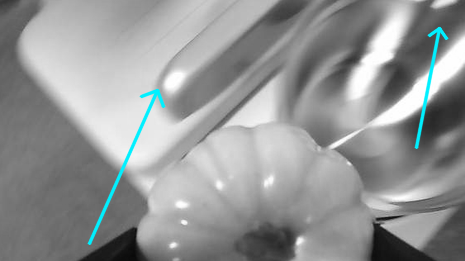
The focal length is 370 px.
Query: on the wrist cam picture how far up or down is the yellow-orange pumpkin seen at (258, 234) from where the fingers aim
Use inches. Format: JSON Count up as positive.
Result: {"up_in": 0.6}
